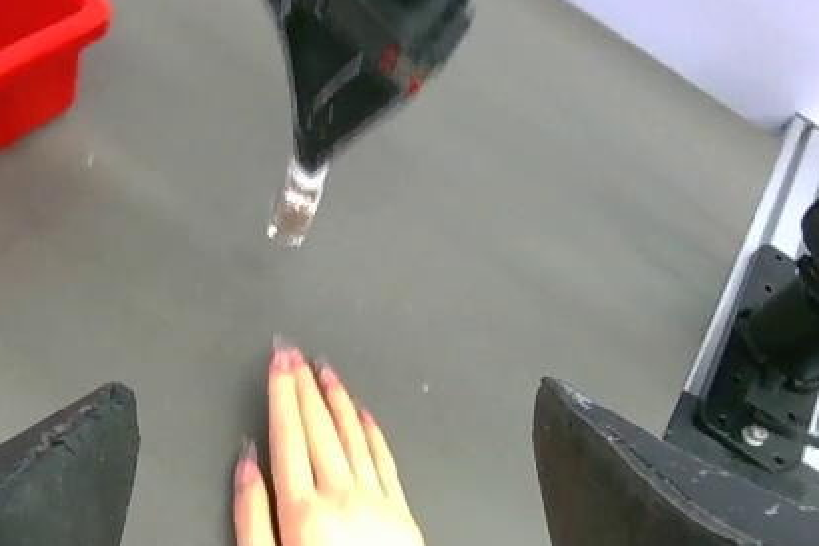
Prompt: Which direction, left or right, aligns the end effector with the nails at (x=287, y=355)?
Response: Left.

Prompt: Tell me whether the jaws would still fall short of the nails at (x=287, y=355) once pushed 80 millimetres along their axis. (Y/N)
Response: Y.

